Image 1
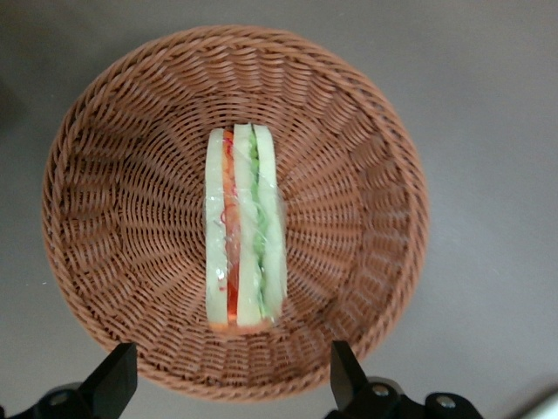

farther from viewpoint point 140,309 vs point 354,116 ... point 140,309
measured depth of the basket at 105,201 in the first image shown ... 28.6 cm
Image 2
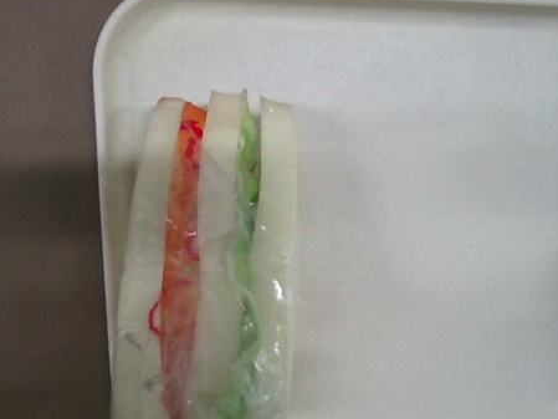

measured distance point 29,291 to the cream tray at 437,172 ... 18.0 cm
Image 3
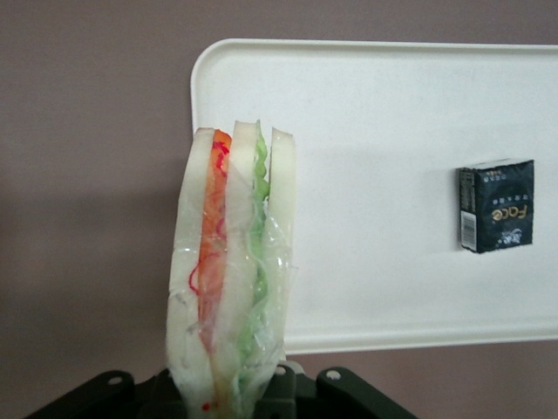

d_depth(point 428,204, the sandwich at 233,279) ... 19.8 cm
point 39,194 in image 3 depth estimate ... 27.5 cm
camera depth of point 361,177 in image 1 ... 28.8 cm
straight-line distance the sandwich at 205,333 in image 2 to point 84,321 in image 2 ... 12.5 cm
